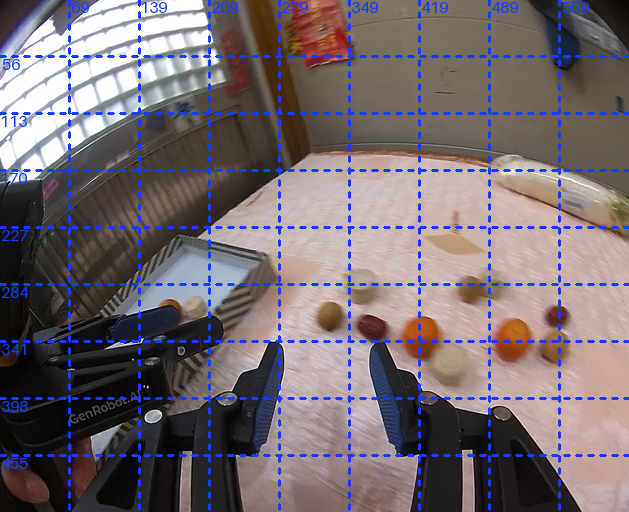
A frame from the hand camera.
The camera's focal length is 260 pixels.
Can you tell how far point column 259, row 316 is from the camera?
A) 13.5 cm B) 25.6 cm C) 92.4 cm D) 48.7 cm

B) 25.6 cm

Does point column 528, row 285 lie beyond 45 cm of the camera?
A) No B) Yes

A) No

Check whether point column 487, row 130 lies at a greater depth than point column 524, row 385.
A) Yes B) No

A) Yes

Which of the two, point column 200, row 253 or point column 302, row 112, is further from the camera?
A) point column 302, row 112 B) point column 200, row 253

A) point column 302, row 112

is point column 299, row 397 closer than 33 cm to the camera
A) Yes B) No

A) Yes

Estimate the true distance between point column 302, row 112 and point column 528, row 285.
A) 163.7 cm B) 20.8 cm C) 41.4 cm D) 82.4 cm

D) 82.4 cm

